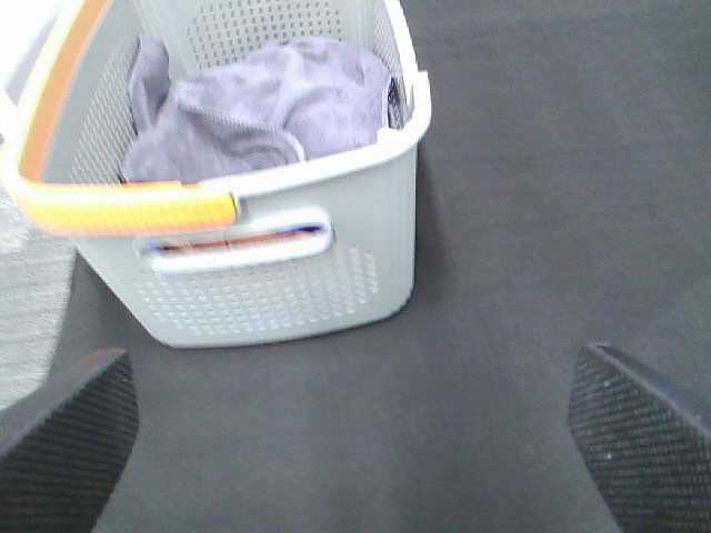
Let me know the depth of the towel at column 261, row 106. Give it in centimetres.

53.8 centimeters

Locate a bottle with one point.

Bottle not found

At what distance from the camera does the spot at pixel column 634, row 257 appear? Give it in centimetres.

47.4 centimeters

Locate the orange bar with one point.

column 128, row 204

